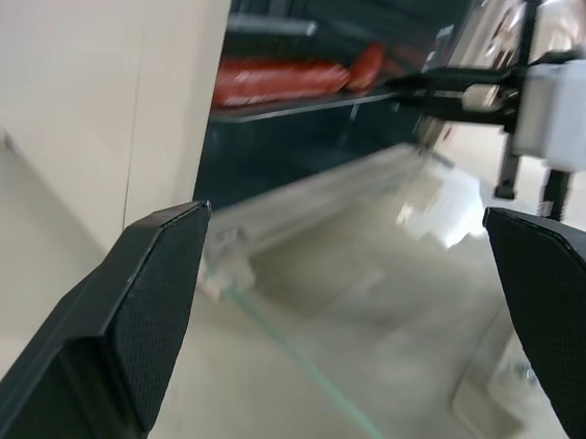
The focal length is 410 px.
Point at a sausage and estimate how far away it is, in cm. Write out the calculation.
Pixel: (366, 70)
Edges: (355, 62), (379, 73)
Size in the image = sqrt((379 - 355)**2 + (73 - 62)**2) = 26 px
Actual size ~ 1.8 cm
Depth = focal length * actual size / size in the image = 410 * 1.8 / 26 = 28.4 cm
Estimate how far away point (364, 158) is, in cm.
33.8
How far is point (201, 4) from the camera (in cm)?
11.2
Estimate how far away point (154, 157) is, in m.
0.144
